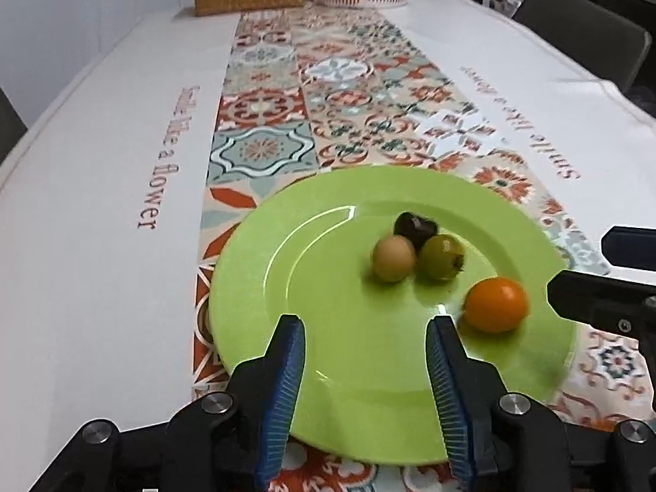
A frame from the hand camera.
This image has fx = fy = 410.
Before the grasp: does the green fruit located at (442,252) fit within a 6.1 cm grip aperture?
Yes
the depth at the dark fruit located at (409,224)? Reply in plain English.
It's roughly 26.1 cm from the lens.
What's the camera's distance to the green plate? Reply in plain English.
Looks like 26.5 cm.
